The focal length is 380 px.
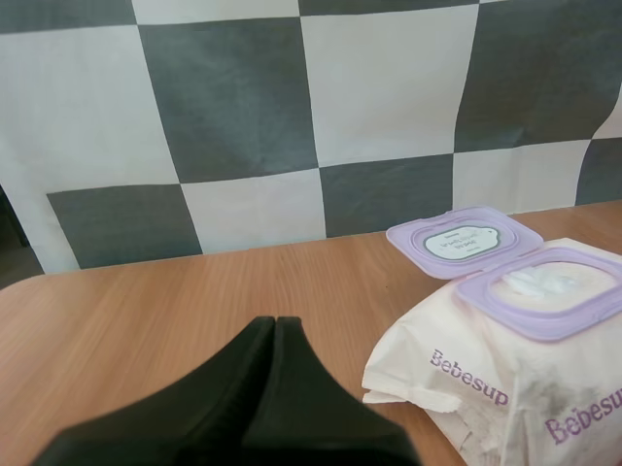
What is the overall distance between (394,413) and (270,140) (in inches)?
11.39

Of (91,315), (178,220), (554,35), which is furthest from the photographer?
(178,220)

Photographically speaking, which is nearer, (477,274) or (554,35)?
(477,274)

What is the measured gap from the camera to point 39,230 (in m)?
0.445

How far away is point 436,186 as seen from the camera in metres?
0.445

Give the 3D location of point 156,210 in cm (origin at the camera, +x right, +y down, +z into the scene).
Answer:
(-18.6, -2.5, 43.5)

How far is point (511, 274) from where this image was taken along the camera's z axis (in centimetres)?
23.7

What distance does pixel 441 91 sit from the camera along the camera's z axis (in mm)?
379

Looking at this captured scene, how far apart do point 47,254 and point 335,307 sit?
0.369 metres

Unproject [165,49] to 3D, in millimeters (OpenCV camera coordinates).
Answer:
(-145, -175, 357)

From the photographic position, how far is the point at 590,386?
0.574 feet

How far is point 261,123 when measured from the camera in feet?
1.312

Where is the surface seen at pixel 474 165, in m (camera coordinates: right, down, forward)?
(0.181, -0.077, 0.435)

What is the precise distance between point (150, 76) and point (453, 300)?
341 mm

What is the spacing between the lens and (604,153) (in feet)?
1.415

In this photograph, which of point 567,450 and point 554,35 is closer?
point 567,450

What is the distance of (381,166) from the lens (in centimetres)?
43.3

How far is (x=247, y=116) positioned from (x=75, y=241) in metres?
0.263

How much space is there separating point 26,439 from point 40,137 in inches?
11.38

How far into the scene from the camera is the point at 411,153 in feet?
1.401

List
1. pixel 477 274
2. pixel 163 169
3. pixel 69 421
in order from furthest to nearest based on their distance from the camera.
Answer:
pixel 163 169 > pixel 69 421 > pixel 477 274

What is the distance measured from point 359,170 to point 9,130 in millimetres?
371

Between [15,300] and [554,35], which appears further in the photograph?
[15,300]
